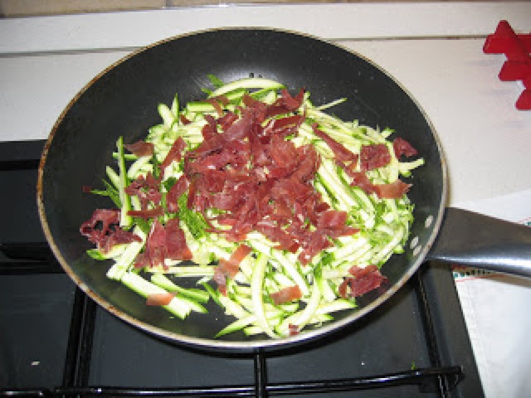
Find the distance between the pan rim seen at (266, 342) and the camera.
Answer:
421 millimeters
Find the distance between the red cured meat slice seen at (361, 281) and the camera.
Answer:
478 millimeters
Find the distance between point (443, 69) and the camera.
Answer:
633 millimeters
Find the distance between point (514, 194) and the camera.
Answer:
553 millimeters
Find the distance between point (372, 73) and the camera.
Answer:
539 millimeters
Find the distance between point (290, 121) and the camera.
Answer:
536 millimeters
